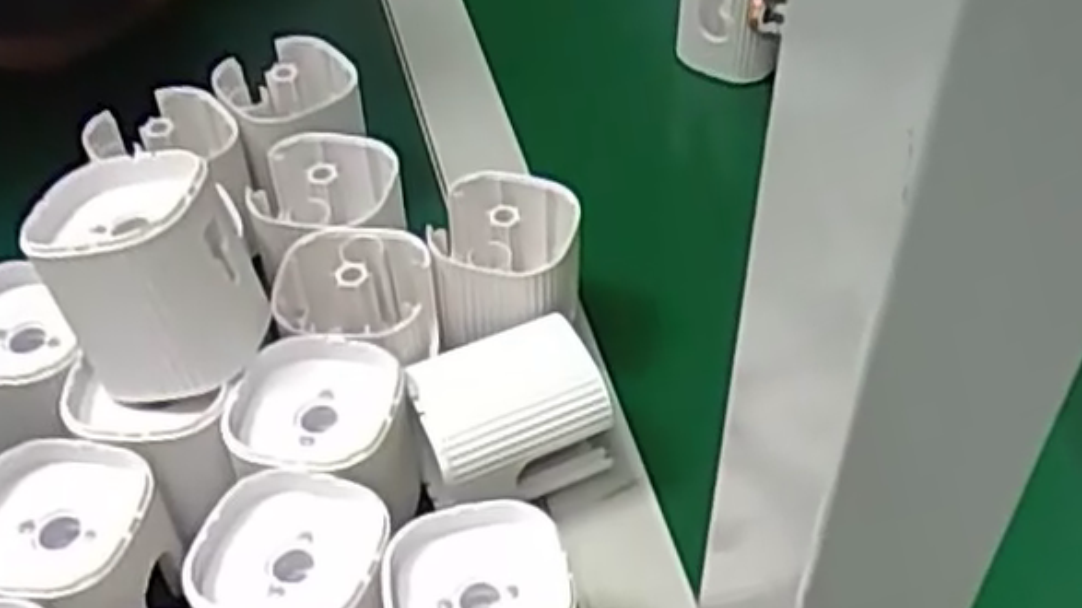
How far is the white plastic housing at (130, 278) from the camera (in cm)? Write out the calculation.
Edges: (89, 162), (220, 386)
Actual size ≈ 8.4 cm
Size in pixels = √((220 - 89)² + (386 - 162)²) = 259 px
Focal length ≈ 1240 px
Depth = focal length · actual size / size in pixels = 1240 · 8.4 / 259 = 40.2 cm
